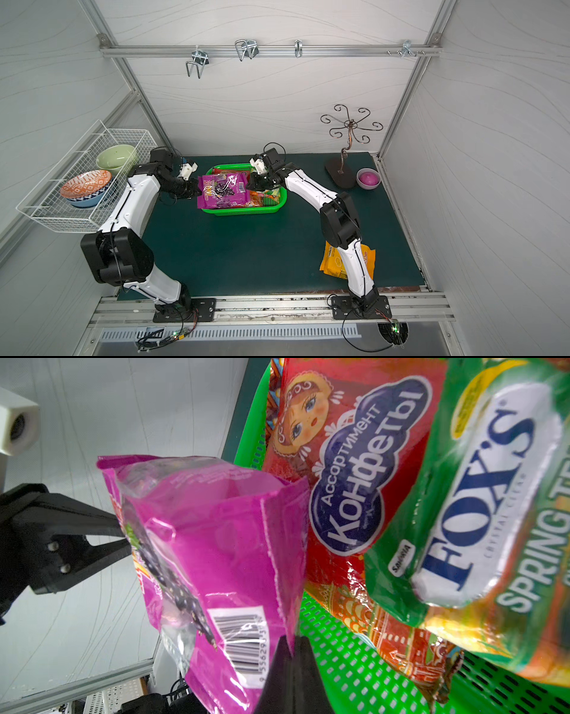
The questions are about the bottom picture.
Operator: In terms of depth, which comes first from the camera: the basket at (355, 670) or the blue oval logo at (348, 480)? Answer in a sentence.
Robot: I'd say the blue oval logo.
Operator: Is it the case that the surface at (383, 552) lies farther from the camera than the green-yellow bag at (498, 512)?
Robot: Yes
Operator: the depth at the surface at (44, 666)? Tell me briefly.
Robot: Somewhere near 0.516 metres.
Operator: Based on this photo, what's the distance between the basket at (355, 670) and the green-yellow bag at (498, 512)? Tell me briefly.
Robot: roughly 0.173 metres
